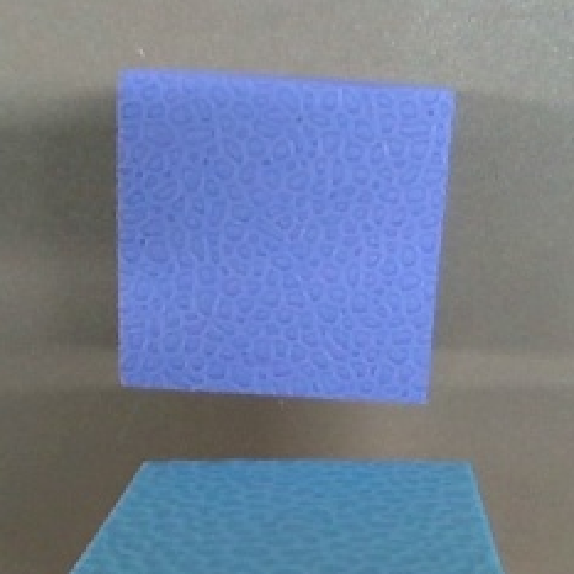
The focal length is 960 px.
Please report the distance between the lens and the purple block near (282, 237). I need it in centimetres. Round it.
About 17 centimeters
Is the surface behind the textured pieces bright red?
No, it's grey.
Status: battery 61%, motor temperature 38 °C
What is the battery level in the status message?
The battery level is 61%.
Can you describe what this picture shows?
A bluish-purple square block with a pebbled texture sits against a plain grey surface, with a teal-blue textured piece at the bottom edge.
